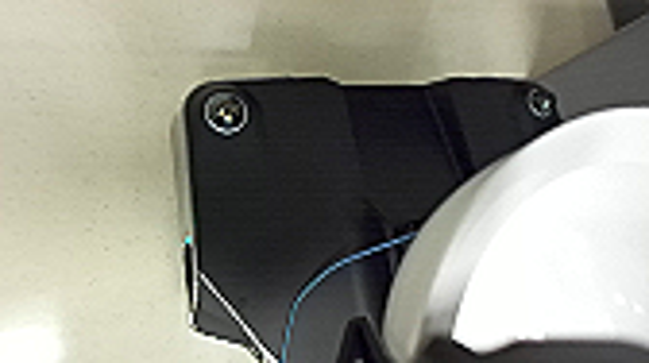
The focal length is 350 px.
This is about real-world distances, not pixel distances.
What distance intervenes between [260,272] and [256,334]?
0.07 m

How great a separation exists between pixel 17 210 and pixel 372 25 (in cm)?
87.0

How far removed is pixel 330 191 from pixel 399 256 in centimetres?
12.1

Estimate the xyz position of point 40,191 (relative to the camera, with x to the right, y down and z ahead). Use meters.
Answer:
(-0.526, 0.018, 0.649)

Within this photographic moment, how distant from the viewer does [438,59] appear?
95.8cm

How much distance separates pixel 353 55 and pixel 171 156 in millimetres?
495

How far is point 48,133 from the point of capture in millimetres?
667

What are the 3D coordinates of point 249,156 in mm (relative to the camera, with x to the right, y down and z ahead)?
(-98, -33, 455)

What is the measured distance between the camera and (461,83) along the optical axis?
1.959ft

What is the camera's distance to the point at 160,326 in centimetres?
65.6

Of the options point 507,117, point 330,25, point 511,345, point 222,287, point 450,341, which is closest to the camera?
point 511,345

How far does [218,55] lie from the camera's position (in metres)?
0.77

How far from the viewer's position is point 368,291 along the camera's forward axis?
424mm

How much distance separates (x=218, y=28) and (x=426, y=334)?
0.79m

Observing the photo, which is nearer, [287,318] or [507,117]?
[287,318]

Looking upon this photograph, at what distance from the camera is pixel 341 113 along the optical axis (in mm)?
505

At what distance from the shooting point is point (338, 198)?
0.46 metres

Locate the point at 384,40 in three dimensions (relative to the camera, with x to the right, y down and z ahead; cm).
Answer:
(15.7, -36.9, 91.6)

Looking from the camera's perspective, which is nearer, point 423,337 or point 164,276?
point 423,337

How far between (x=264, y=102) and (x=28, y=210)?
511 millimetres

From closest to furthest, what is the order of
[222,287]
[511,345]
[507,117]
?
[511,345] < [222,287] < [507,117]

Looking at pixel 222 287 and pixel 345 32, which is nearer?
pixel 222 287

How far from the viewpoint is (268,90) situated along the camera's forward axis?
0.49 metres
